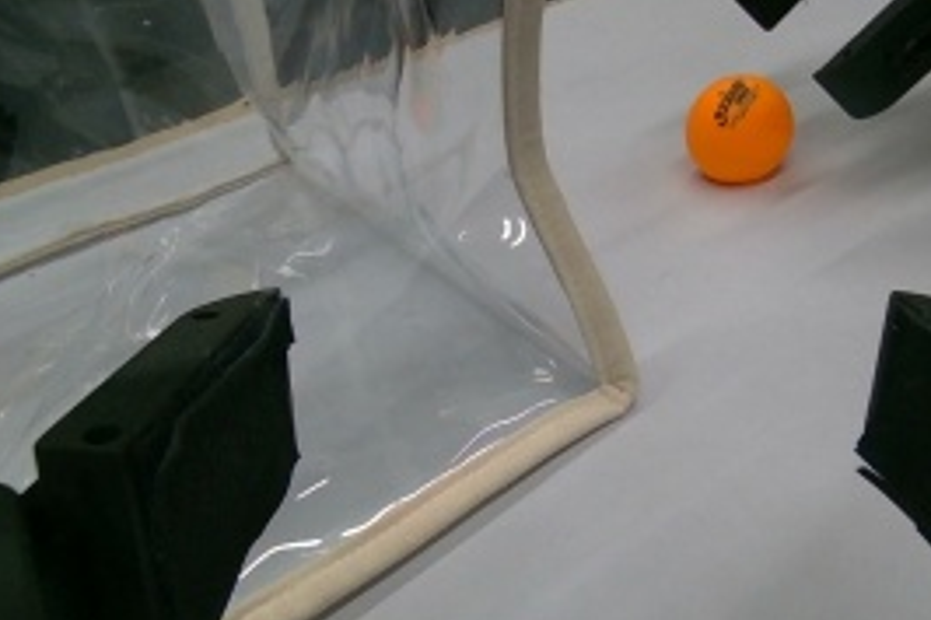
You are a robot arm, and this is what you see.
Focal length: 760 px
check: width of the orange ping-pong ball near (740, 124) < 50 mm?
Yep
